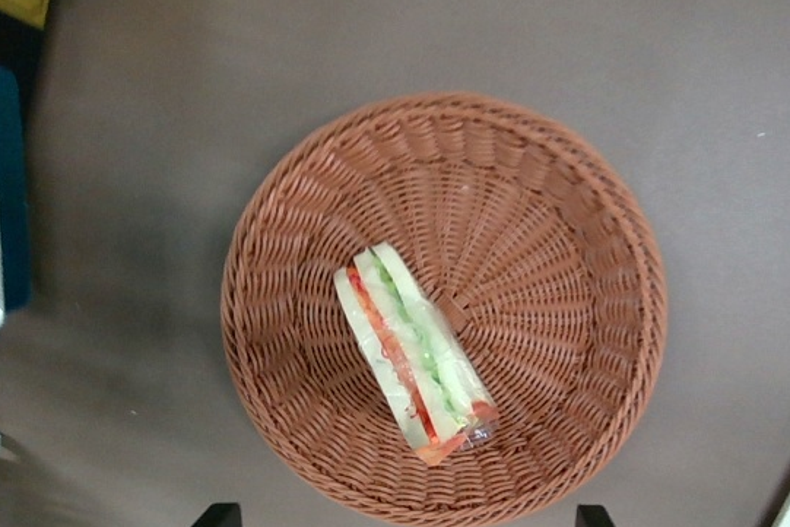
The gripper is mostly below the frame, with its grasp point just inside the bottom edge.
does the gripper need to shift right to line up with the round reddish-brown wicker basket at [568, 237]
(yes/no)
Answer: yes
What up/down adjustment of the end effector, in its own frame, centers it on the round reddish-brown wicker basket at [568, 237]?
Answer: up by 7.8 cm
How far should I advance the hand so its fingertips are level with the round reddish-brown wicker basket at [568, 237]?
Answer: 25.2 cm
